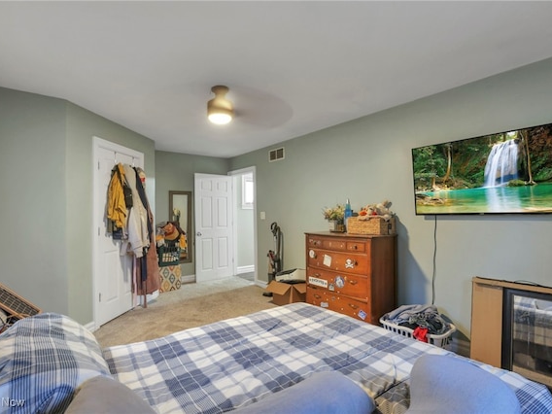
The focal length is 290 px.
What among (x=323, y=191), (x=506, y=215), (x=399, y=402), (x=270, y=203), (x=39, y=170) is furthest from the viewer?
(x=270, y=203)

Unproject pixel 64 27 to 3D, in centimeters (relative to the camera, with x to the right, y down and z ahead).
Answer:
(-127, -108, 179)

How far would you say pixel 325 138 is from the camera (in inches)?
156

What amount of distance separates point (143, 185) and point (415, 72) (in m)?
3.52

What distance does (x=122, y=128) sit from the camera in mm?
3835

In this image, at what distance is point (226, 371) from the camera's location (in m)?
1.28

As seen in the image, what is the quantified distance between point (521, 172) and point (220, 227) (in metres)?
4.76

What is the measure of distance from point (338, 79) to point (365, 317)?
222 cm

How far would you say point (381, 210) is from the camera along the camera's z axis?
318cm

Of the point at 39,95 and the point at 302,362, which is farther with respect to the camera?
the point at 39,95

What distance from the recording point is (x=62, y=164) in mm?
2921

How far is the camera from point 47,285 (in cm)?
283

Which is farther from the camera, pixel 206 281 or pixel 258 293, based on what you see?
pixel 206 281

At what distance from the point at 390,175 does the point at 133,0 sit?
2.70 metres

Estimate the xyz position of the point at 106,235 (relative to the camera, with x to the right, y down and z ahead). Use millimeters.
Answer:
(-2036, 345, 3564)

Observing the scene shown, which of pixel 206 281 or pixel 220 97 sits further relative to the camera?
pixel 206 281

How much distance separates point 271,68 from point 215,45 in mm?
492

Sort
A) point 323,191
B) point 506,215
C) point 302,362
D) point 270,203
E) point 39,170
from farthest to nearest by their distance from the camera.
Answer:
point 270,203 > point 323,191 > point 39,170 > point 506,215 > point 302,362

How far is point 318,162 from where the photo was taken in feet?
13.3

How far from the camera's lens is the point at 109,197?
3.60 meters

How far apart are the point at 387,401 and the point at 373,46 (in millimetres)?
2061

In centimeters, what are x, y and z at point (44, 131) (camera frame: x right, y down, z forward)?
(-220, -72, 283)

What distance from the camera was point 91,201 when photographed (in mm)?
3333
